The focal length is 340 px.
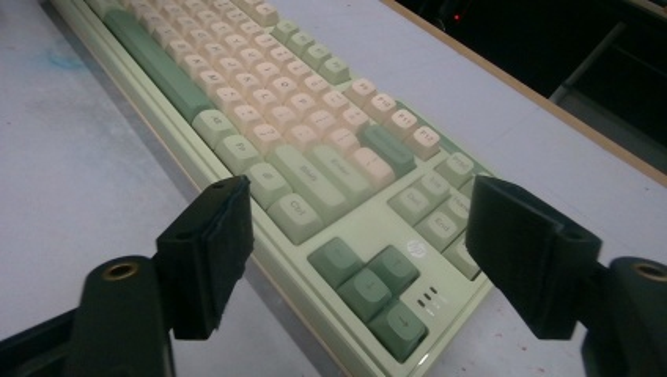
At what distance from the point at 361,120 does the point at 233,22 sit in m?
0.132

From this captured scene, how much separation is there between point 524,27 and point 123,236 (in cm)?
182.6

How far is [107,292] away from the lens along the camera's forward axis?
0.194 feet

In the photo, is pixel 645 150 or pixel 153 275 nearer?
pixel 153 275

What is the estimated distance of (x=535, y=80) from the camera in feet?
4.972

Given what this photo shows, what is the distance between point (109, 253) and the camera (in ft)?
0.493

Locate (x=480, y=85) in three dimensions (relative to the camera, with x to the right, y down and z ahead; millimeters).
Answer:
(169, -118, 391)

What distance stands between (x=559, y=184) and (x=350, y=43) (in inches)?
9.74

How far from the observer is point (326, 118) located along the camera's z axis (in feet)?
0.687

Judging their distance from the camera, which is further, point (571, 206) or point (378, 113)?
point (571, 206)

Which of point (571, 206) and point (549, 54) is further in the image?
point (549, 54)

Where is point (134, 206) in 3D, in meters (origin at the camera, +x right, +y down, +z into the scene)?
(-0.098, 0.009, 0.169)

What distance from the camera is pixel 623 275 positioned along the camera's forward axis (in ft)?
0.204

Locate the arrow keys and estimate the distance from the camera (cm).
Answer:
[368, 286], 14.3 cm

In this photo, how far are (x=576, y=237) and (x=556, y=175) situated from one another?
28.4 cm

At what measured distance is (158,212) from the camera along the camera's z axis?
0.559ft

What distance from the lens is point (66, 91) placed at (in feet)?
0.680

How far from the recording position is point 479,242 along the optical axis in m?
0.095
